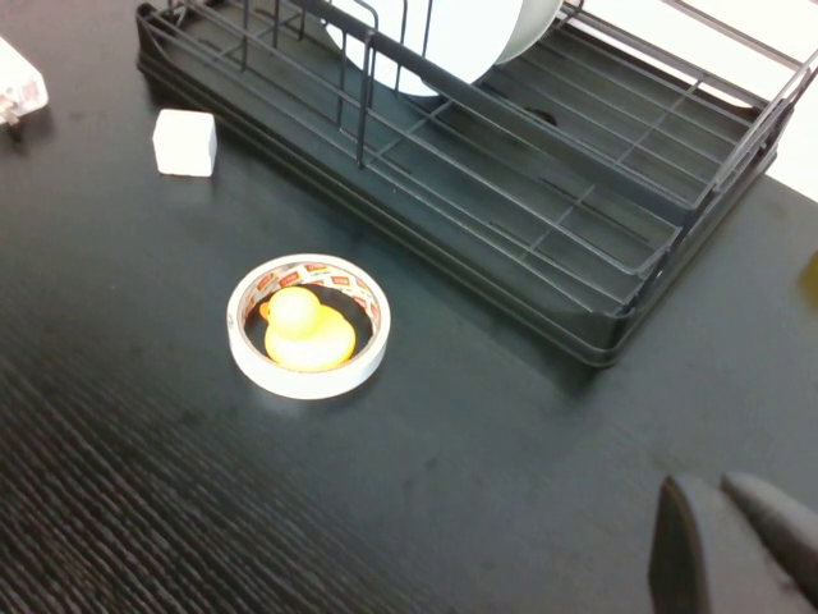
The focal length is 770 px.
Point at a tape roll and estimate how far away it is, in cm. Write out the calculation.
Location: (320, 269)
Edge pixels: (228, 327), (389, 327)
Apparent span = 389 - 228 = 161 px
Actual span ≈ 9.2 cm
Depth = focal length · actual span / apparent span = 770 · 9.2 / 161 = 44.0 cm
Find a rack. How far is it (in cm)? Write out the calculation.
Location: (564, 182)
Edge pixels: (174, 99), (727, 212)
Apparent span = √((727 - 174)² + (212 - 99)²) = 564 px
Actual span ≈ 41.6 cm
Depth = focal length · actual span / apparent span = 770 · 41.6 / 564 = 56.8 cm
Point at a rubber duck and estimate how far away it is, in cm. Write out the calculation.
Location: (308, 338)
Edge pixels: (281, 364), (324, 305)
Apparent span = √((324 - 281)² + (364 - 305)²) = 73 px
Actual span ≈ 4.2 cm
Depth = focal length · actual span / apparent span = 770 · 4.2 / 73 = 44.3 cm
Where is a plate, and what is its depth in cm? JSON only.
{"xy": [469, 31], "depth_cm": 58.2}
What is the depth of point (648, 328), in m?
0.507
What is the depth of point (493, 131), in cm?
59.5
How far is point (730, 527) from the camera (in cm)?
9.7
